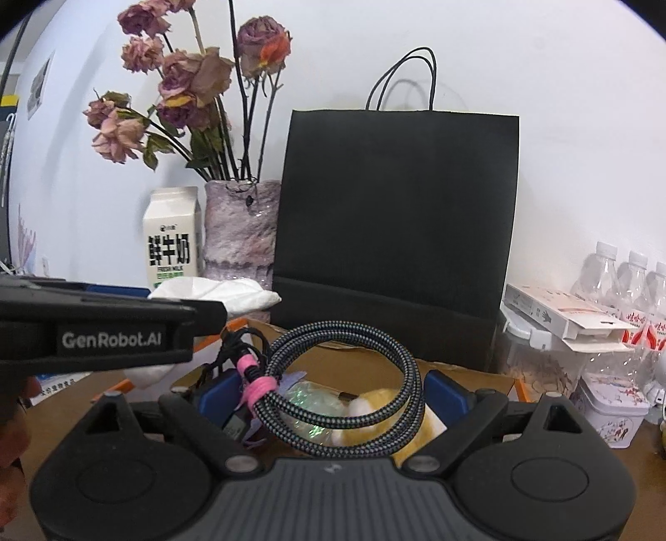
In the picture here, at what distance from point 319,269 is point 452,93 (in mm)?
295

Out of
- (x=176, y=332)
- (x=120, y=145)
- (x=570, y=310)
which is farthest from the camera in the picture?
(x=120, y=145)

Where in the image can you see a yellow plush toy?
(373, 433)

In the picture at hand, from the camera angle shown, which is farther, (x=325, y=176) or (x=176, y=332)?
(x=325, y=176)

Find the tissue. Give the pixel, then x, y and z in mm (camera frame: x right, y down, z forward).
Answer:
(217,291), at (-69, -5, 173)

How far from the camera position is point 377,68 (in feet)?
1.114

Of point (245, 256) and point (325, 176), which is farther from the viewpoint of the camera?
point (245, 256)

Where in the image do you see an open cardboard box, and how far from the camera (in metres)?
(366, 362), 0.325 metres

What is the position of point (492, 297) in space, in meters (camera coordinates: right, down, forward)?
(0.148, -0.002, 0.265)

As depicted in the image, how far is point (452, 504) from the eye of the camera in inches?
1.70

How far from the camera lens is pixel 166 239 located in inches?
13.58

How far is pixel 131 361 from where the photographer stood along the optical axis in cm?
8.3

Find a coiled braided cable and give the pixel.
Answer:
(346, 395)

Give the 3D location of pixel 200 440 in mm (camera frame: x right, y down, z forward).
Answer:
(-31, 33, 62)

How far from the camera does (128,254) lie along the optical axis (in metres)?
0.628

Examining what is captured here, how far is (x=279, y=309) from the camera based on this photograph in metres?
0.364

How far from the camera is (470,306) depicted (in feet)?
0.910

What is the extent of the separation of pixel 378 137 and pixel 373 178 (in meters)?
0.044

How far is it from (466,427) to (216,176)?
1.239ft

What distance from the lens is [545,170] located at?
303 millimetres

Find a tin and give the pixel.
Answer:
(612,412)

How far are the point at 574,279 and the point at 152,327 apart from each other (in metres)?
0.452
